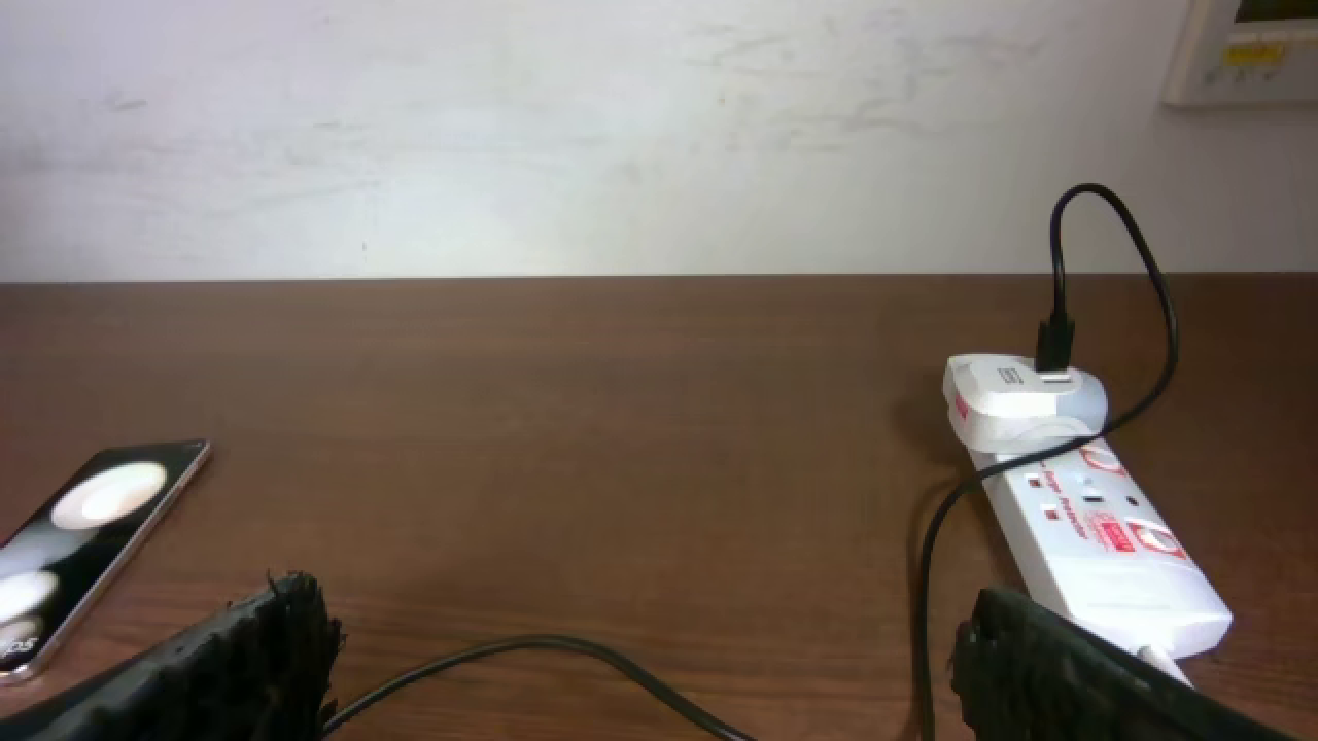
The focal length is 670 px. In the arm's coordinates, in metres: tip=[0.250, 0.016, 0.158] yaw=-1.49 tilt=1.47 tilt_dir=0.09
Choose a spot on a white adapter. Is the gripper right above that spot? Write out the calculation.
White adapter: pixel (1108, 573)
Spot straight below the gripper: below the image
Gap right in the image: about 0.179 m
Gap up in the image: about 0.131 m
Image right, in the arm's axes = (cos(yaw), sin(yaw)) = (cos(-1.49), sin(-1.49)) = (0.081, -0.997)
Image up, in the arm's axes = (-sin(yaw), cos(yaw)) = (0.997, 0.081)
Move = gap right * image right + gap up * image up = 0.179 * (0.081, -0.997) + 0.131 * (0.997, 0.081) = (0.145, -0.168) m
Target = tip + move = (0.250, 0.016) + (0.145, -0.168) = (0.395, -0.152) m
Length of the move = sqrt(0.145^2 + (-0.168)^2) = 0.222 m
Lined up (within 0.02 m)? 0.222 >= 0.02, so no
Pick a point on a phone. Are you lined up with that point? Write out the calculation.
Phone: pixel (75, 542)
Spot straight below the gripper: below the image
Gap right in the image: about -0.319 m
Gap up in the image: about 0.190 m
Image right, in the arm's axes = (cos(yaw), sin(yaw)) = (cos(-1.49), sin(-1.49)) = (0.081, -0.997)
Image up, in the arm's axes = (-sin(yaw), cos(yaw)) = (0.997, 0.081)
Move = gap right * image right + gap up * image up = -0.319 * (0.081, -0.997) + 0.190 * (0.997, 0.081) = (0.164, 0.333) m
Target = tip + move = (0.250, 0.016) + (0.164, 0.333) = (0.414, 0.349) m
Length of the move = sqrt(0.164^2 + 0.333^2) = 0.371 m
Lined up (within 0.02 m)? 0.371 >= 0.02, so no
